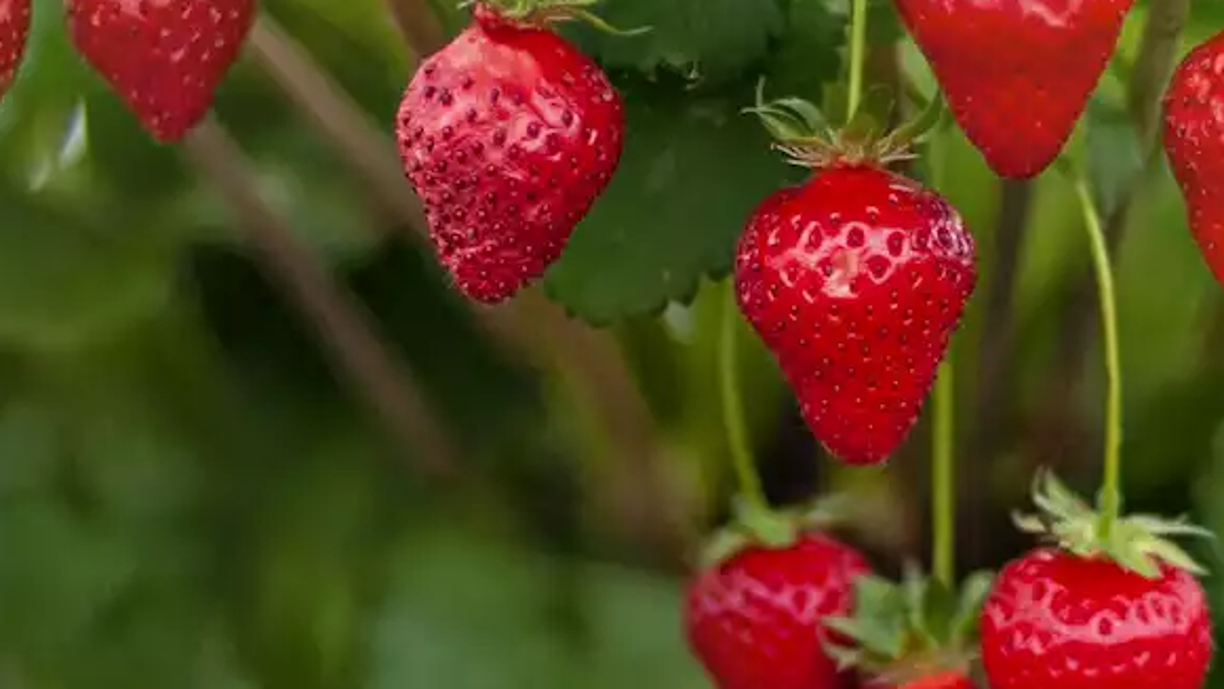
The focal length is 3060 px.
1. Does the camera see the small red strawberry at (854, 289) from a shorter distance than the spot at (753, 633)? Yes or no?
Yes.
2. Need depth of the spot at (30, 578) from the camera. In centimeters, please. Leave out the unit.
48.0
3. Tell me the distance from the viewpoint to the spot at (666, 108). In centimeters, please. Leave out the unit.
33.5
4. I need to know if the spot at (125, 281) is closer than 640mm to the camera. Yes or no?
Yes.
